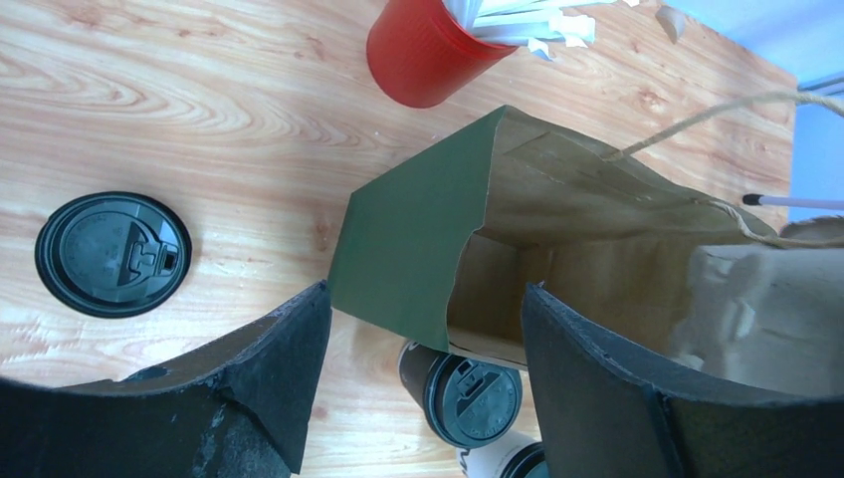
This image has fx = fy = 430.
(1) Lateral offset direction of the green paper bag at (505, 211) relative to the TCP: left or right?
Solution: Right.
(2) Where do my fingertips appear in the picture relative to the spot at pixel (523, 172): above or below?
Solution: Below.
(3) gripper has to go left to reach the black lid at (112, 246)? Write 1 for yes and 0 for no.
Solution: 1
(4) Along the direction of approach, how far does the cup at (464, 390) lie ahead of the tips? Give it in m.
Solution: ~0.04 m.
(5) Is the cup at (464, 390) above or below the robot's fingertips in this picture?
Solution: Below.
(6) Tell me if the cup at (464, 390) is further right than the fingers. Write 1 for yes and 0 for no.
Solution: 1
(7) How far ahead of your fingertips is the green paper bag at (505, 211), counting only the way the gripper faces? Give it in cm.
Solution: ~17 cm.
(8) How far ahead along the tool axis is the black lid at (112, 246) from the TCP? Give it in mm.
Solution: ~116 mm.
